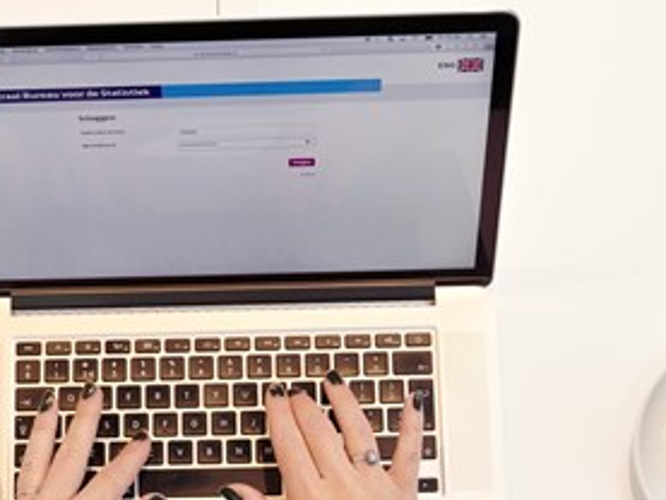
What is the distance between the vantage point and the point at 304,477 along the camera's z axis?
2.55 ft

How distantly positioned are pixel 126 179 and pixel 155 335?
14 centimetres

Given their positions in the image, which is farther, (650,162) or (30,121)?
(650,162)

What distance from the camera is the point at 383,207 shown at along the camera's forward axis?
2.57ft

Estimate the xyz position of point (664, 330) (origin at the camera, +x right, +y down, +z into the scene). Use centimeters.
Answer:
(25, 6, 88)

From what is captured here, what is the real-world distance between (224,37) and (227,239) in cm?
19

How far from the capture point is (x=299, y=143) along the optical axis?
73cm

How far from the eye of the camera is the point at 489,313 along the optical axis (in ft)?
2.77

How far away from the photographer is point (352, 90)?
0.70m

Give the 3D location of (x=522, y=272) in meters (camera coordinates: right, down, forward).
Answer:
(0.15, 0.02, 0.88)

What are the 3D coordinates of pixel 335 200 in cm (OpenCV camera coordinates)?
(0, -4, 78)

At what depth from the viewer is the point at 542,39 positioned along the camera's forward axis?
0.93m

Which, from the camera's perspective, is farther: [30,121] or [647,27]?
[647,27]

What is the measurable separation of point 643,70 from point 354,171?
1.01 feet

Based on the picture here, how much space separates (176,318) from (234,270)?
0.19ft

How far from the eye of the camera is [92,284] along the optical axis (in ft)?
2.66

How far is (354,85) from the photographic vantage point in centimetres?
69

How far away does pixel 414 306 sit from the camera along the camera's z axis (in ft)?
2.77

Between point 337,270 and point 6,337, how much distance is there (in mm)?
259

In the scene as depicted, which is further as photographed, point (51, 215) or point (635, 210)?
point (635, 210)

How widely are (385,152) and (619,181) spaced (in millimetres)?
249
